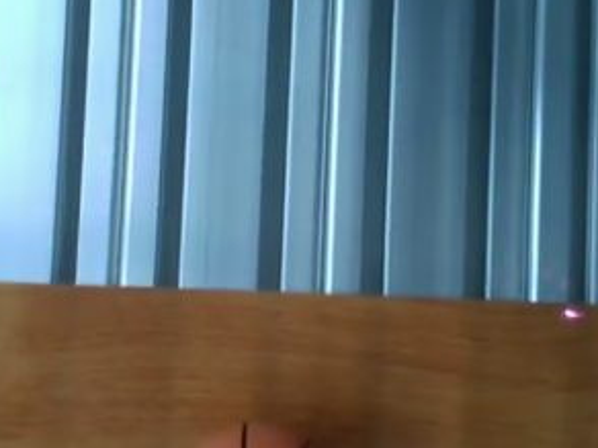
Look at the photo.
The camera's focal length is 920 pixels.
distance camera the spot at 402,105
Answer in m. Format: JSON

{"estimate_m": 0.359}

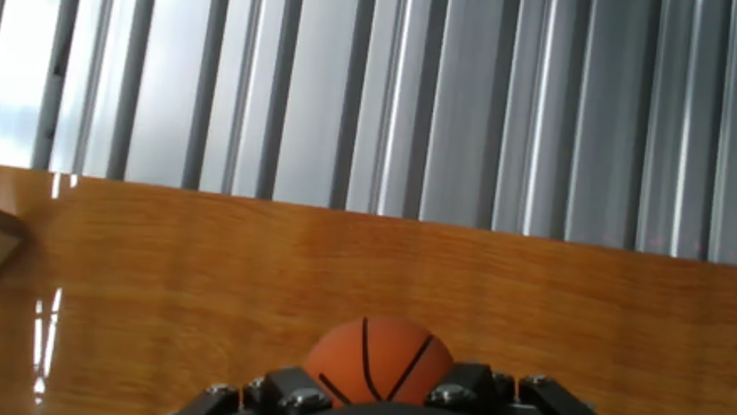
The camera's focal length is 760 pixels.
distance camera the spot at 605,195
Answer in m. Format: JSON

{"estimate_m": 0.401}

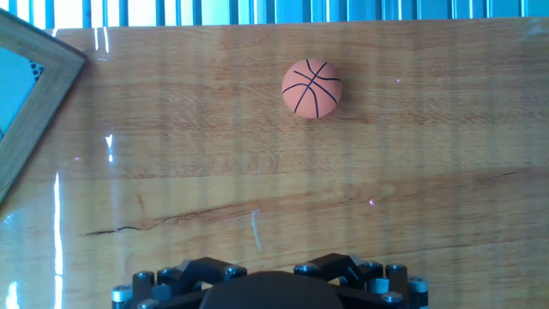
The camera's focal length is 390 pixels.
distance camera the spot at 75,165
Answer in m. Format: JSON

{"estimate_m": 0.409}

